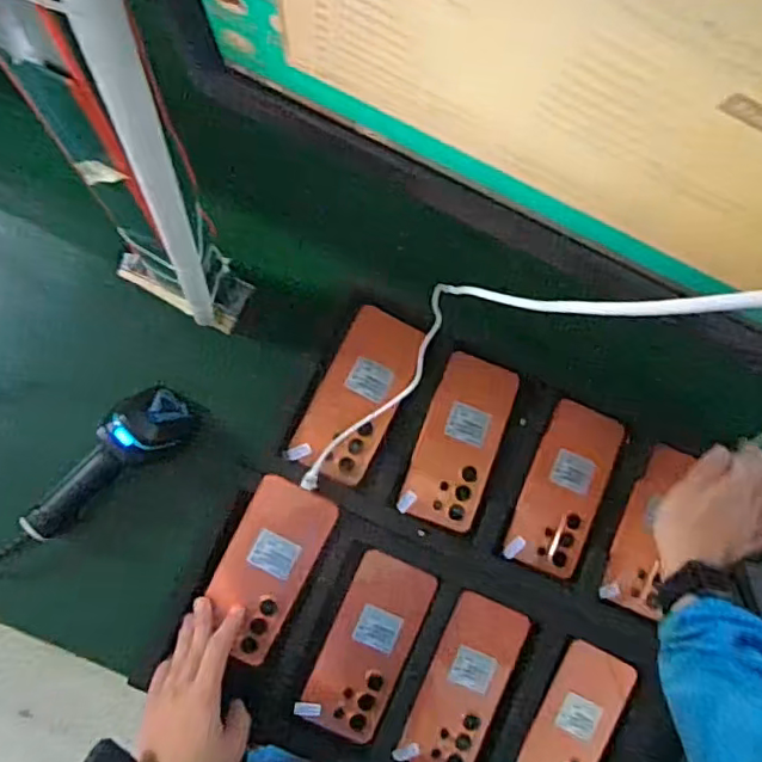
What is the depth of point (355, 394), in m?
0.68
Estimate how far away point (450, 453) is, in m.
0.69
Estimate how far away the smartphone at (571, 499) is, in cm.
71.1
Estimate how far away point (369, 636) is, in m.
0.67
